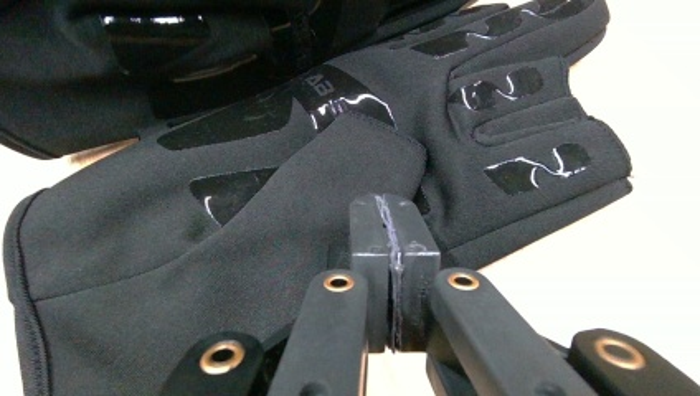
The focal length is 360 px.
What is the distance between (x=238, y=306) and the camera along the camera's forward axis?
0.389 feet

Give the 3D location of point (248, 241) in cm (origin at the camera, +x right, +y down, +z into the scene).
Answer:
(-3.6, 1.6, 12.7)

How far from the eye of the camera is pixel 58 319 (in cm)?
11.6

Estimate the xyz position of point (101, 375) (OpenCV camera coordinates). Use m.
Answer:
(-0.077, 0.055, 0.110)

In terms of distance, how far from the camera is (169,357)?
11.0 cm

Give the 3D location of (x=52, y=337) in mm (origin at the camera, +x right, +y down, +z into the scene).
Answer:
(-95, 45, 114)

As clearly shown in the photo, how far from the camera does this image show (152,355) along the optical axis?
0.11 m

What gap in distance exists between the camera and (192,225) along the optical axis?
13.5 centimetres

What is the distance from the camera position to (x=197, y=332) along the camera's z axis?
0.374 ft

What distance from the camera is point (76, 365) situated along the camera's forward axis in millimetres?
111

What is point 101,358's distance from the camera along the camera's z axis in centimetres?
11.1

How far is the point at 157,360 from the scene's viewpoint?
4.34 inches
